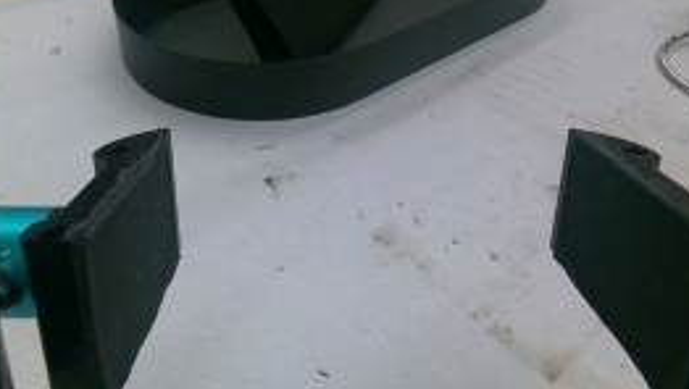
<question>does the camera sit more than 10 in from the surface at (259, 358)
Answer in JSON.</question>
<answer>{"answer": false}</answer>
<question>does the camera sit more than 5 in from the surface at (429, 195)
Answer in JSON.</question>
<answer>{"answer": true}</answer>
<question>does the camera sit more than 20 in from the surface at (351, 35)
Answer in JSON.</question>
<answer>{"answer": false}</answer>
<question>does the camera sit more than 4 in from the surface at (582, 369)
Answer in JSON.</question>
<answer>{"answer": true}</answer>
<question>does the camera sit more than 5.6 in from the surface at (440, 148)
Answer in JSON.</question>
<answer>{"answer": true}</answer>
